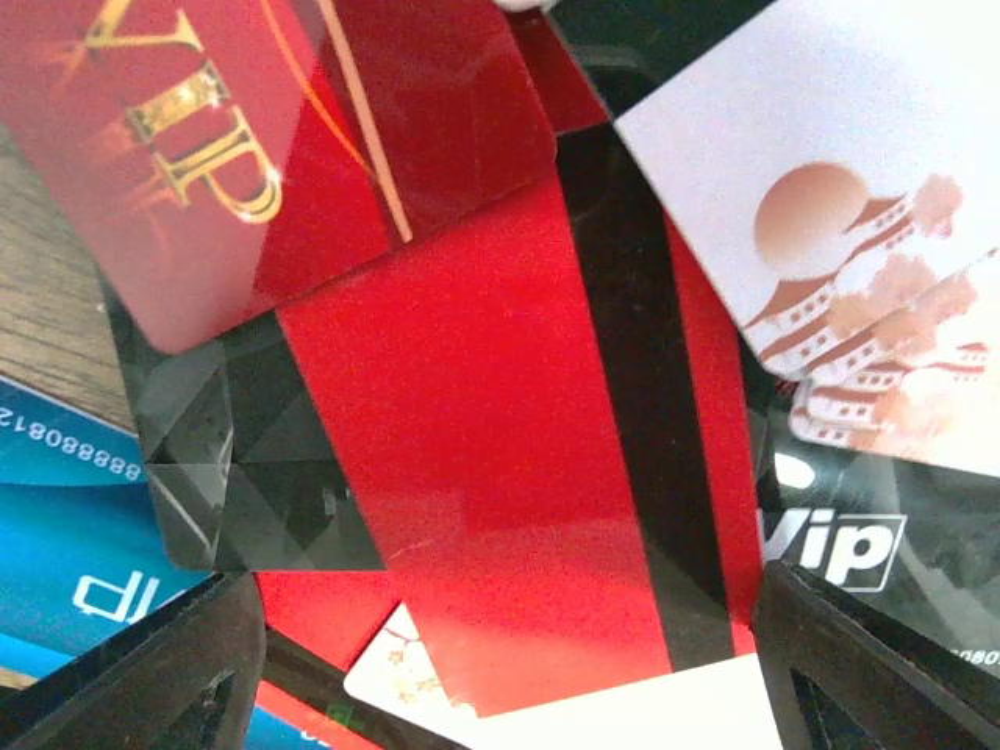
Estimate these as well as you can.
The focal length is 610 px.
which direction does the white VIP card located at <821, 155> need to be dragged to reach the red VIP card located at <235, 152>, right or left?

left

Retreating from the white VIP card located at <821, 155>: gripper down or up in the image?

down

